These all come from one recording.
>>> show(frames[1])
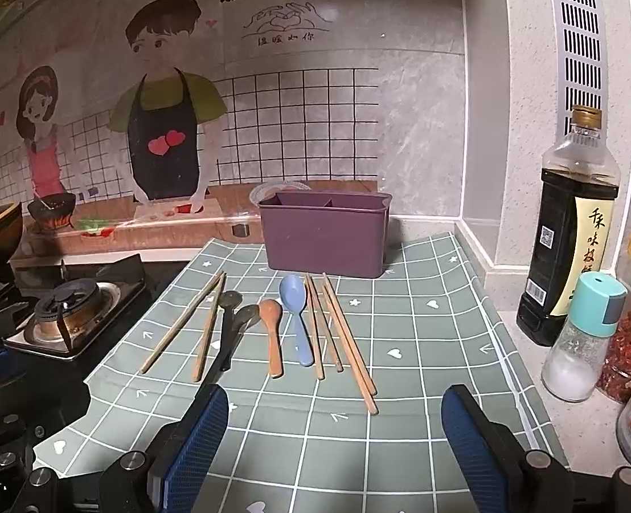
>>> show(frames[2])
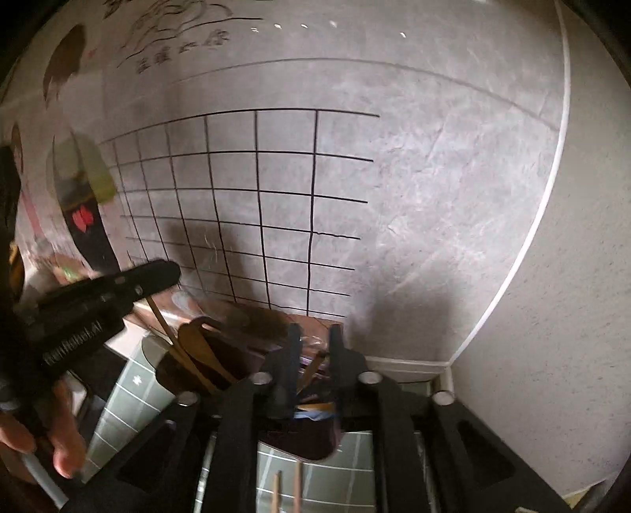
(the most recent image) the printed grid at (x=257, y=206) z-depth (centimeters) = 17.8
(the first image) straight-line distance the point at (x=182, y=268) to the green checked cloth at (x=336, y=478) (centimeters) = 44.7
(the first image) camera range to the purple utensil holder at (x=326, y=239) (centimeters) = 49.5
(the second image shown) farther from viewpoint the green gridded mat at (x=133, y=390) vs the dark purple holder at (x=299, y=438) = green gridded mat
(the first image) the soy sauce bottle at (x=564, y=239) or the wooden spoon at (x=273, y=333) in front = soy sauce bottle
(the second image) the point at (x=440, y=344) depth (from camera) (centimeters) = 24.0
